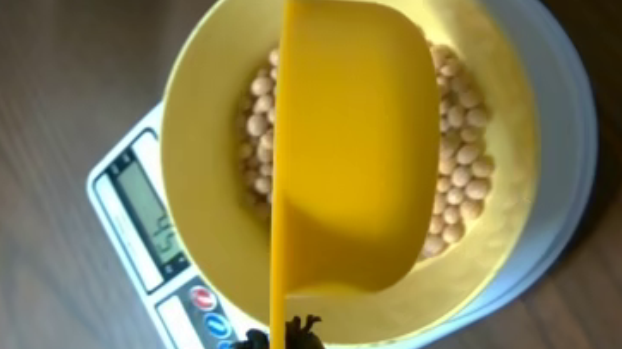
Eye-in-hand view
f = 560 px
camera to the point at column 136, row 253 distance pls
Somewhere near 0.280 metres.
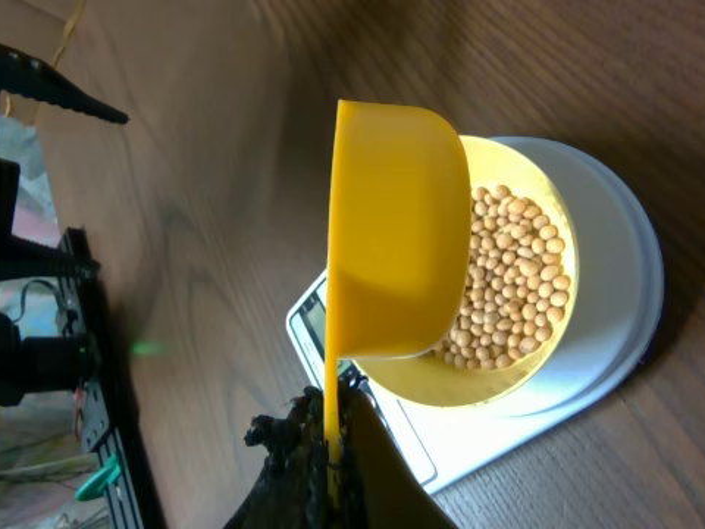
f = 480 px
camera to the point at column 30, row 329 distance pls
Somewhere near 0.560 metres.
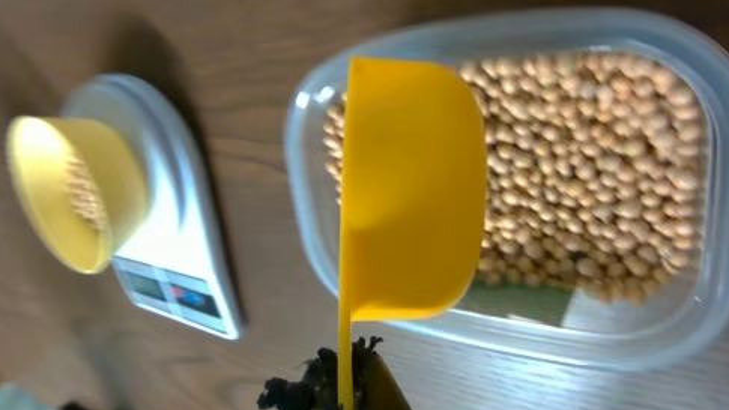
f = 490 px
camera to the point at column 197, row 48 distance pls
Somewhere near 0.328 metres.
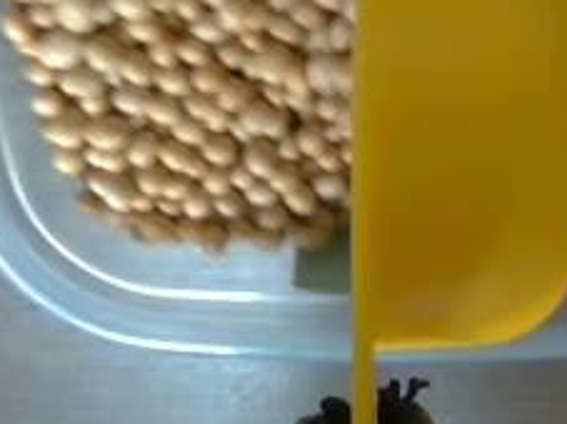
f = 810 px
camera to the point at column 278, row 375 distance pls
Somewhere near 0.282 metres.
